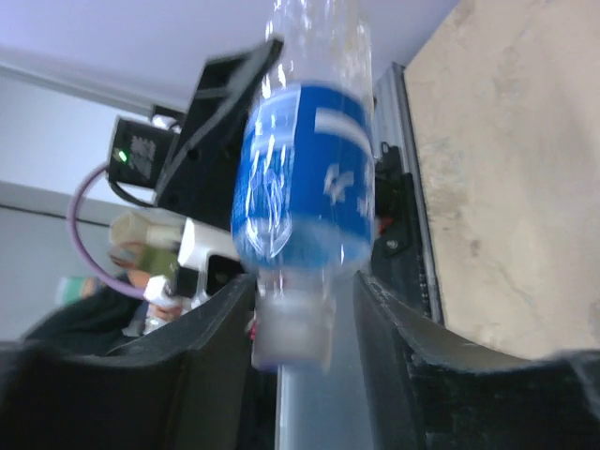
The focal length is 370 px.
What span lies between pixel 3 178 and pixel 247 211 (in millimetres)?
3230

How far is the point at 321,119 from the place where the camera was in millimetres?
158

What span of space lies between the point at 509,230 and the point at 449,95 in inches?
10.05

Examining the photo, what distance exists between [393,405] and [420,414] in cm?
2.1

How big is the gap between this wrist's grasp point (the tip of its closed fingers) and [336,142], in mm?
56

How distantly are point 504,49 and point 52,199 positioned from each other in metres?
3.16

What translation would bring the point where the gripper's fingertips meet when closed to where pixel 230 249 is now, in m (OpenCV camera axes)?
(-0.056, -0.004, 0.126)

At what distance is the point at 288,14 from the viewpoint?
0.19m

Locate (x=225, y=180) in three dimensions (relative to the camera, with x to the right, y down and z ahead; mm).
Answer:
(-57, -35, 256)

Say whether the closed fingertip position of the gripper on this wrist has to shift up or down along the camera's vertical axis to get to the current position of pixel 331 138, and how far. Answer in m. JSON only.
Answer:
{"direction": "up", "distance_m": 0.057}

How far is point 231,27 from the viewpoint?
2.117ft

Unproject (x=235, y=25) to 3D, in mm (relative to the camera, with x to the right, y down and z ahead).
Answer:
(-126, -360, 643)

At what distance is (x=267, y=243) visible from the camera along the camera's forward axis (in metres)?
0.14

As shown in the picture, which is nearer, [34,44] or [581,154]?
[581,154]

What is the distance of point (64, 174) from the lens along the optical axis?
8.824 feet

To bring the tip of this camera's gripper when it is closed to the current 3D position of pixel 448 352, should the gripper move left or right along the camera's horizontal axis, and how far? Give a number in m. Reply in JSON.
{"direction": "right", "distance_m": 0.026}

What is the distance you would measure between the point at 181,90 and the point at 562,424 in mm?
876

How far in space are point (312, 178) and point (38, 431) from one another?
0.12 metres

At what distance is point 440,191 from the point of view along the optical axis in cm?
54.3

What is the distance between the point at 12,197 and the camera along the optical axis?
2.72m

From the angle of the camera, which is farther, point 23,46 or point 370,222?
point 23,46

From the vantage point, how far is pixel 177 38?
2.211 feet

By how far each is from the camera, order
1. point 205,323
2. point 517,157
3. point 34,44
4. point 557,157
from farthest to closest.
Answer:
point 34,44, point 517,157, point 557,157, point 205,323

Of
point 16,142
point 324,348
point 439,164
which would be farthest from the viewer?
point 16,142

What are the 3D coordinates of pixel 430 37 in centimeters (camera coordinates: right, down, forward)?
(21.7, -33.8, 64.2)

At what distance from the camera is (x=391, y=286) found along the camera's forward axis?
1.960ft

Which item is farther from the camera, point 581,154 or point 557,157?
point 557,157
